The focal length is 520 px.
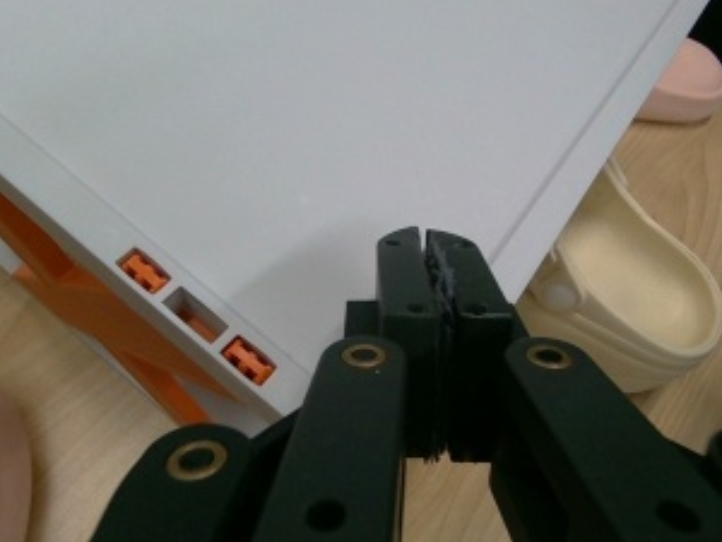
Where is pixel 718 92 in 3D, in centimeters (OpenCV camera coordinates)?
(29.6, -14.8, 42.3)

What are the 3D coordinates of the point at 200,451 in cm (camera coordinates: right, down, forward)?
(-1.8, 2.1, 6.0)

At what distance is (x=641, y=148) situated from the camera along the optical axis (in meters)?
0.410

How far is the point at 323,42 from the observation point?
0.140 meters

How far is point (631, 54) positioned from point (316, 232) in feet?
0.420

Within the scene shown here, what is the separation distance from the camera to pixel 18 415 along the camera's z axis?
0.737 feet

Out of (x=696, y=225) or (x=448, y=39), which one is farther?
(x=696, y=225)

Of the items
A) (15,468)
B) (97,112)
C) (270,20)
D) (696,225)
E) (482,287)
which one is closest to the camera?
(482,287)

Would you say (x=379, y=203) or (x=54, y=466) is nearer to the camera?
(x=379, y=203)

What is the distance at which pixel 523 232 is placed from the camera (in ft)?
0.413

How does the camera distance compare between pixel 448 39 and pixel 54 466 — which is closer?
pixel 448 39

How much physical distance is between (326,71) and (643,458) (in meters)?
0.115

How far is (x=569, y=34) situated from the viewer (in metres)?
0.165

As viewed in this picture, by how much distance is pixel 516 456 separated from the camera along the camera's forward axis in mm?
76

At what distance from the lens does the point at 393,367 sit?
70 millimetres

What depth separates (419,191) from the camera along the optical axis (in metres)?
0.126

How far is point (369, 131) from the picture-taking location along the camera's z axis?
0.429 feet

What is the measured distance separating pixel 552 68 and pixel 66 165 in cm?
13.4

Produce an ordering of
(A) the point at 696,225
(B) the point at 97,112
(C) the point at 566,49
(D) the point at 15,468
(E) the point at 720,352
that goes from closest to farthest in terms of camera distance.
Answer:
(B) the point at 97,112
(C) the point at 566,49
(D) the point at 15,468
(E) the point at 720,352
(A) the point at 696,225

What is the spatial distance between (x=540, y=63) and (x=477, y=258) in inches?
3.70

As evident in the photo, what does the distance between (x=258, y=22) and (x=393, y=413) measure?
11.5cm

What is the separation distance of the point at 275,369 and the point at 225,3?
9.8 cm

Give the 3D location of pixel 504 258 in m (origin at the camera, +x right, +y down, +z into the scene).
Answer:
(0.033, -0.003, 0.121)
